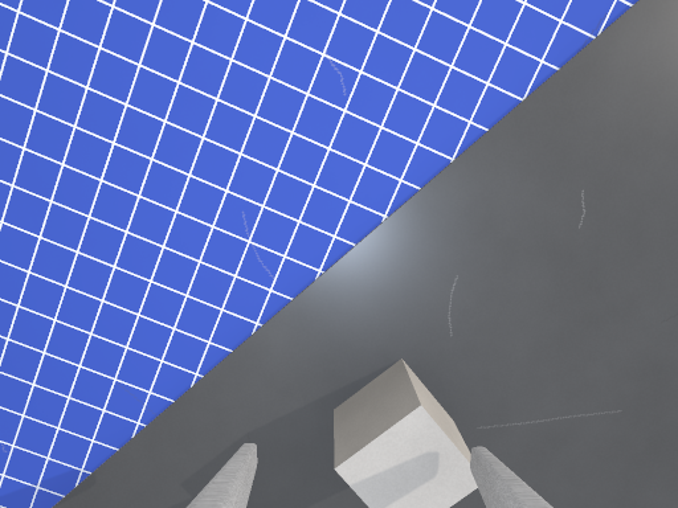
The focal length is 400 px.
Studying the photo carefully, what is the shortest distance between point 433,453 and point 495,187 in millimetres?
94

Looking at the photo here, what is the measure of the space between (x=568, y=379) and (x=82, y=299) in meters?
0.19

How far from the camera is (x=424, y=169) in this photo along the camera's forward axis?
147 mm

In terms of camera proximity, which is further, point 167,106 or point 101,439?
point 101,439

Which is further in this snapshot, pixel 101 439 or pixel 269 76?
pixel 101 439

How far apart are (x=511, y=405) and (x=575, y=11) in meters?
0.15

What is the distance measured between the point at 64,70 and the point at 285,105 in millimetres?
78

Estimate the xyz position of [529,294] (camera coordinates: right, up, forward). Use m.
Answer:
(0.073, -0.016, 0.153)

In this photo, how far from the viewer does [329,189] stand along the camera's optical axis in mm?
148

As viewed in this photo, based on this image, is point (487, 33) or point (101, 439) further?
point (101, 439)

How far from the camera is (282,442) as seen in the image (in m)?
0.16

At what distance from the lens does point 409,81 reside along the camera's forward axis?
0.14 metres

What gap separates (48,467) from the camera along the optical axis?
0.537 feet

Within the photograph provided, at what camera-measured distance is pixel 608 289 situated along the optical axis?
154 millimetres

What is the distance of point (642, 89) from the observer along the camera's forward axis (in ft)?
0.47

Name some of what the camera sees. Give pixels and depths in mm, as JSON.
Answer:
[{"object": "cube", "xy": [400, 445], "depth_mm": 125}]

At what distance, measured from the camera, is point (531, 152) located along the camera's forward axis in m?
0.14

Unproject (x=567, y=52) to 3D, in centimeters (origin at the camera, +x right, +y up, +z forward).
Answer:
(8.1, 7.2, 14.2)
